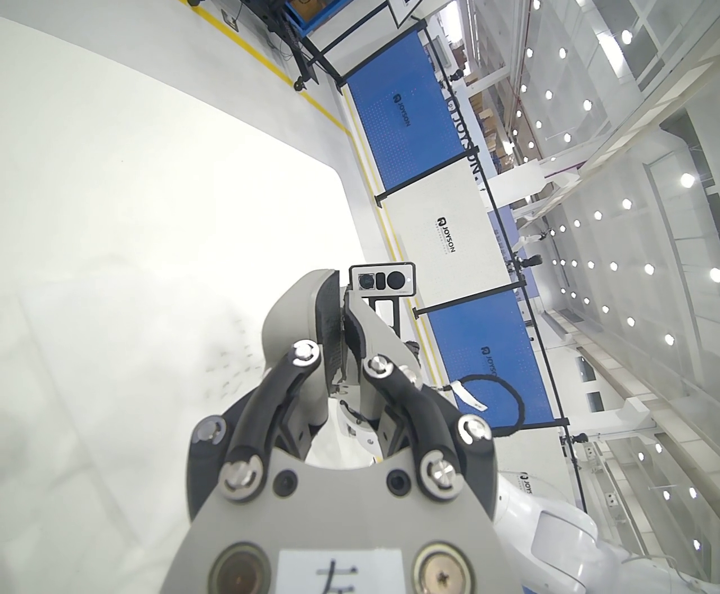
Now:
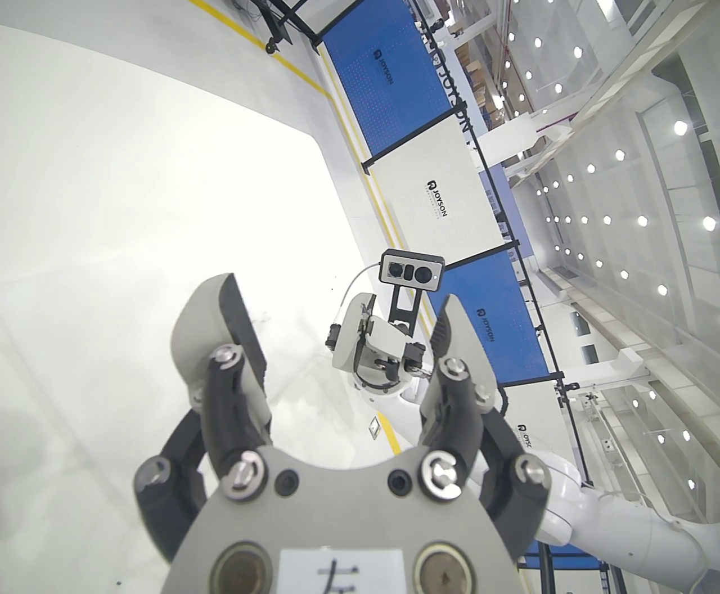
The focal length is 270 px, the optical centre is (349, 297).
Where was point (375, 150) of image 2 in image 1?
[389, 185]
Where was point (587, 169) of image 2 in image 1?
[594, 216]
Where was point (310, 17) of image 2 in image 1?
[337, 61]
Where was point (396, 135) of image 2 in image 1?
[409, 172]
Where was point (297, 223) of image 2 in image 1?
[315, 248]
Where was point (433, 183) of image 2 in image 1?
[443, 220]
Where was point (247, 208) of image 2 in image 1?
[270, 231]
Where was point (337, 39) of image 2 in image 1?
[361, 82]
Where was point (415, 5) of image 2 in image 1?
[434, 55]
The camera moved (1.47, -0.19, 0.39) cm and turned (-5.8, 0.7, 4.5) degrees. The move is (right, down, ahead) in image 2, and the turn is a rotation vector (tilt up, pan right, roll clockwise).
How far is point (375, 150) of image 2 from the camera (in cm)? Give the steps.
In image 1: (389, 185)
Lens distortion: small
Without the rotation = (389, 185) rotated by (5.8, -0.7, -4.5) degrees = (377, 149)
Parallax in x = 377 - 375 = 2 px, too small to triangulate
Depth by eye ≈ 284.3 cm
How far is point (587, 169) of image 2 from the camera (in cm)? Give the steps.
In image 1: (594, 216)
Lens distortion: too large to triangulate
Depth by eye ≈ 509.1 cm
